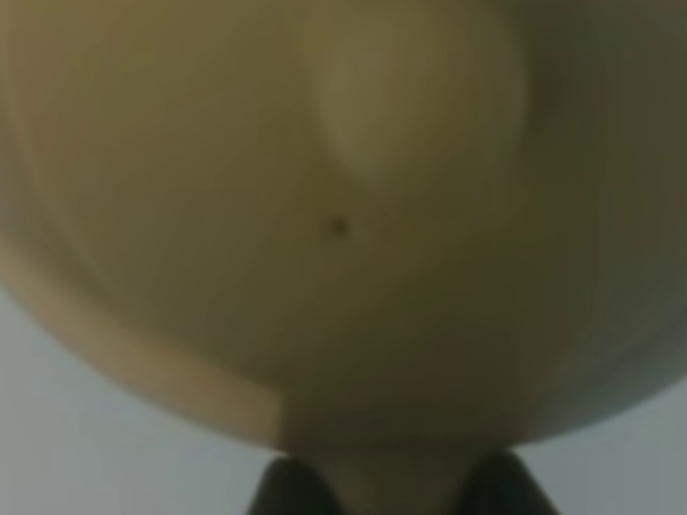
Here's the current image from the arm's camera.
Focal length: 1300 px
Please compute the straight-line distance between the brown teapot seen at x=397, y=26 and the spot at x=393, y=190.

0.012 metres.

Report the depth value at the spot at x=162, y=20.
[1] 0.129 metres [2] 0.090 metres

2

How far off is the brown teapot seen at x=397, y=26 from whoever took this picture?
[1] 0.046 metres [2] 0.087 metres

2

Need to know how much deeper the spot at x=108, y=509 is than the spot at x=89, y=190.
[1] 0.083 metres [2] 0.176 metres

2

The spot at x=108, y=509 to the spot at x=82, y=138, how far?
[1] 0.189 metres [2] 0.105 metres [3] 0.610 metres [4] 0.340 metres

1

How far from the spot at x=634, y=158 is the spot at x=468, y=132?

0.013 metres.

